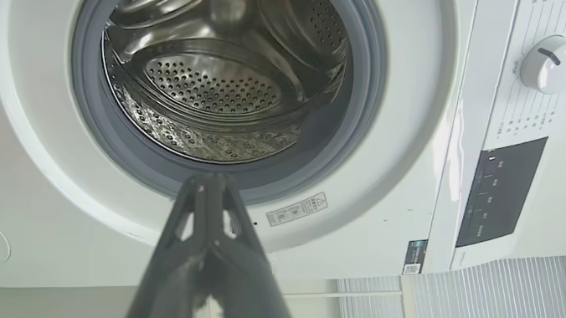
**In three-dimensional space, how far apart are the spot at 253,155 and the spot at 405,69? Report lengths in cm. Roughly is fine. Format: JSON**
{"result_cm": 22}

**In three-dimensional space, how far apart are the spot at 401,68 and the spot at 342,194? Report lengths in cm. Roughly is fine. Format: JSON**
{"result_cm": 17}

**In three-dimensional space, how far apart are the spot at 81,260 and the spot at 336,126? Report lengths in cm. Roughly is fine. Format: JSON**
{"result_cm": 41}

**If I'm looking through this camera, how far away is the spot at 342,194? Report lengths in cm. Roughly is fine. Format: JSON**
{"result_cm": 55}

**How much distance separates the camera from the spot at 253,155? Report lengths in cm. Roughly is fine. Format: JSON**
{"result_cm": 56}

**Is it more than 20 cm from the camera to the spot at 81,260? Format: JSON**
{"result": true}

